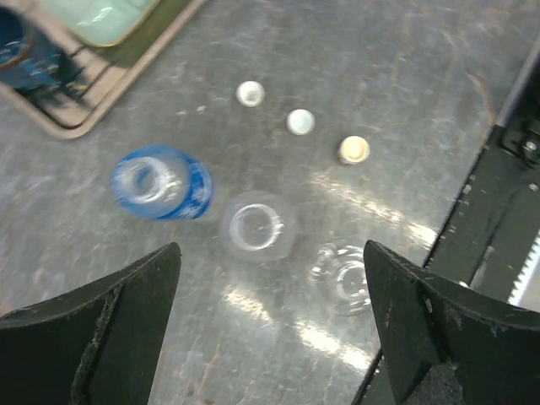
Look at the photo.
Question: how far is the blue label seen at (160,183) from the spot at pixel (272,253) in real life
Answer in a sentence.
Answer: The Euclidean distance from the spot at pixel (272,253) to the blue label seen at (160,183) measures 218mm.

Question: How distant is the spot at pixel (404,233) from the spot at pixel (462,323)? Answer in a sentence.
Answer: The distance separating the spot at pixel (462,323) and the spot at pixel (404,233) is roughly 379mm.

Question: How much distance separates the camera from the blue label seen at (160,183)? Answer in a sentence.
Answer: From the lens, the blue label seen at (160,183) is about 235mm away.

Question: Depth to the spot at pixel (272,253), please. Answer in a sentence.
Answer: The spot at pixel (272,253) appears at a camera distance of 423mm.

